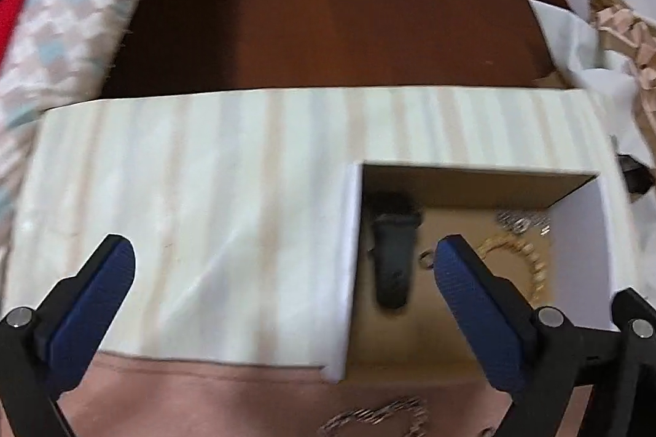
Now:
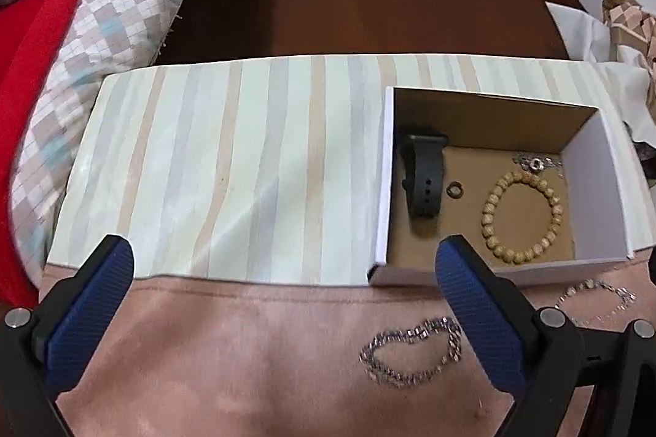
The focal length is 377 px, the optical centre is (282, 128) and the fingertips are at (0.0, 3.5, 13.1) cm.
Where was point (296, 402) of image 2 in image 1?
out of view
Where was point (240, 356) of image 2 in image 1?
[198, 430]
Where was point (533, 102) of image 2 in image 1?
[524, 171]
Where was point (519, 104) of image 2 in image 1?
[509, 175]
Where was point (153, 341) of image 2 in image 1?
[110, 415]
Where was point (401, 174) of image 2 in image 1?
[368, 246]
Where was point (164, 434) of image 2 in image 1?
out of view
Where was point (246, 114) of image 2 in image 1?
[193, 165]
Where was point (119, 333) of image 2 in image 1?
[77, 406]
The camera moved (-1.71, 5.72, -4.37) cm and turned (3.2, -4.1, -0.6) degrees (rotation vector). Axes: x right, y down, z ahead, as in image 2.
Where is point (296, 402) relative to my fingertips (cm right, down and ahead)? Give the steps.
Match in image 1: out of view, so can't triangulate
Estimated depth: about 20.3 cm
Right of the camera: about 1.0 cm
Down from the camera: about 18.2 cm
From the fingertips = (right, down, depth) - fingertips = (1.0, 18.2, 20.3) - (0.0, 3.5, 13.1) = (1.0, 14.7, 7.2) cm
Between the fingers? no
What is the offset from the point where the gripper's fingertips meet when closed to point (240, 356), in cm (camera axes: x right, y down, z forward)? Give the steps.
Match in image 1: (198, 430)
Lens distortion: too large to triangulate
Estimated depth: about 22.4 cm
Right of the camera: about -2.9 cm
Down from the camera: about 15.7 cm
From the fingertips = (right, down, depth) - fingertips = (-2.9, 15.7, 22.4) - (0.0, 3.5, 13.1) = (-2.9, 12.2, 9.3) cm
Between the fingers? no
